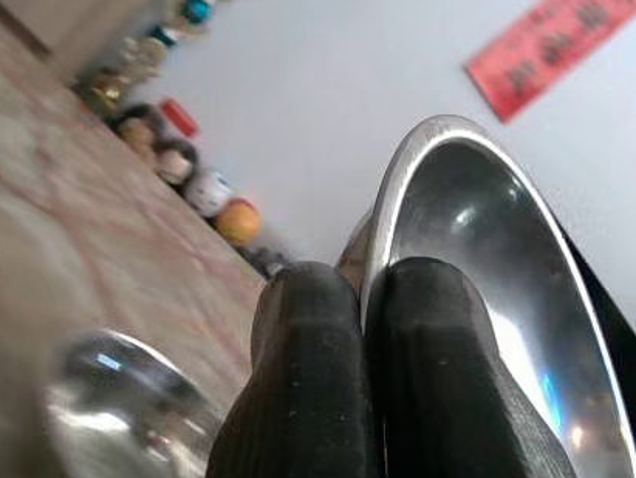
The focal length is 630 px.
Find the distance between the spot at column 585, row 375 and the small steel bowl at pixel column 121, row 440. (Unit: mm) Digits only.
232
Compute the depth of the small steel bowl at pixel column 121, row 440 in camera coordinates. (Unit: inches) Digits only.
12.8
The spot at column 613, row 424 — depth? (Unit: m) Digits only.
0.215
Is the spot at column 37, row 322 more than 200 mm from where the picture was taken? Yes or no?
Yes
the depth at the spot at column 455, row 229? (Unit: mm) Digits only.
185
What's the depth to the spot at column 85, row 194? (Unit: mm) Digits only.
618
